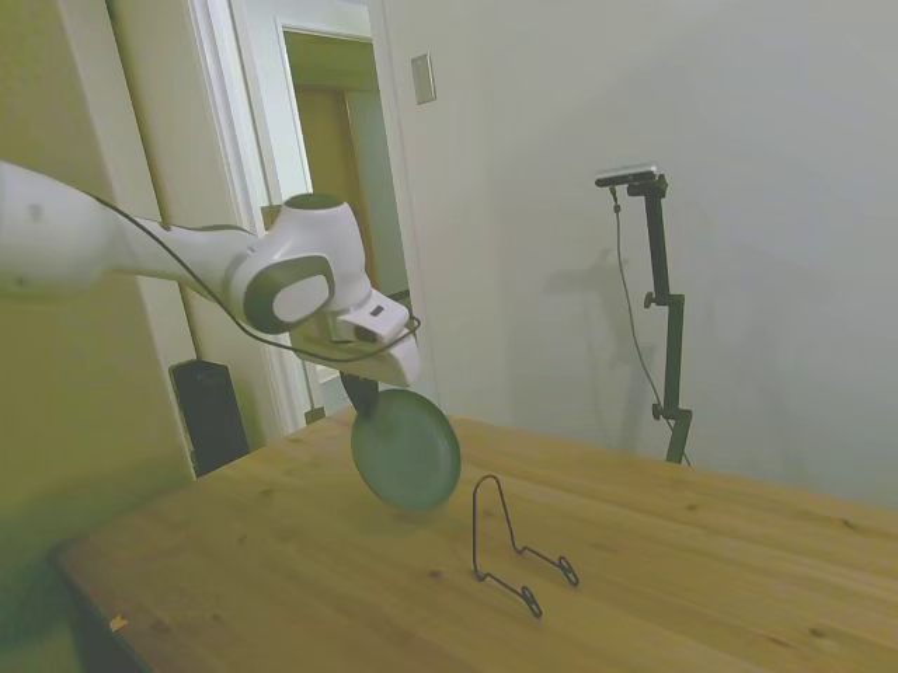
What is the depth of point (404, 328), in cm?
72.6
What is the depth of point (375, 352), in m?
0.730
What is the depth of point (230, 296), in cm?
60.4
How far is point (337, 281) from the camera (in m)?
0.659
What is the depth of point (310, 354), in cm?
79.4
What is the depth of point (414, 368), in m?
0.737
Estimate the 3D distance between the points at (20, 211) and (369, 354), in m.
0.409
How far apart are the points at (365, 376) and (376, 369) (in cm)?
4.0
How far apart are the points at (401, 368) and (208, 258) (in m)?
0.265
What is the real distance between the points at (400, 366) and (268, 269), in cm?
21.1
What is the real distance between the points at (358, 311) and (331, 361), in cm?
11.8
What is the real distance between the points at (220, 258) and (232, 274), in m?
0.037
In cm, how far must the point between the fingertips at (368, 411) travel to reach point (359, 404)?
2.7
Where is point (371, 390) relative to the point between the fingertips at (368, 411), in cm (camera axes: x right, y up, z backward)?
1.0, 3.6, 4.0
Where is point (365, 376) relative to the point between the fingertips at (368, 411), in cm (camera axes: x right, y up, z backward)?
0.6, 5.9, 6.8
